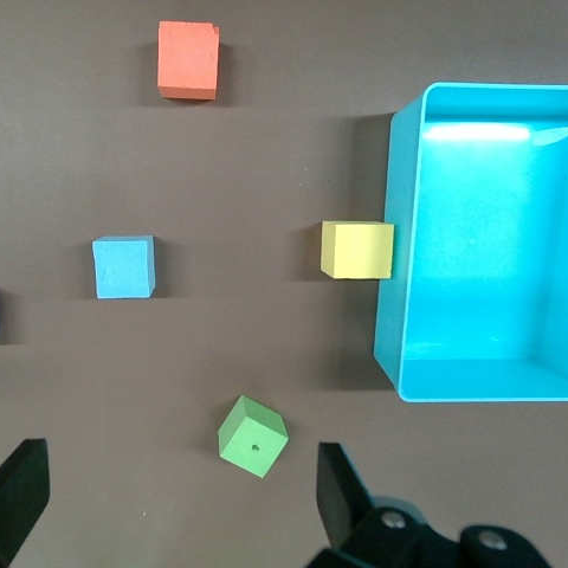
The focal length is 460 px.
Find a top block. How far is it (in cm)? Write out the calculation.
Pixel: (188, 44)
Opposite edges: (159, 60), (217, 61)
Span in the image = √((217 - 159)² + (61 - 60)²) = 58 px
True span ≈ 5.8 cm
Distance from the camera = focal length · true span / span in the image = 460 · 5.8 / 58 = 46.0 cm
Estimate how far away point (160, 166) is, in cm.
53.1
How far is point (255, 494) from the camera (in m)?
0.618
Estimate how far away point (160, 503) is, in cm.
61.7
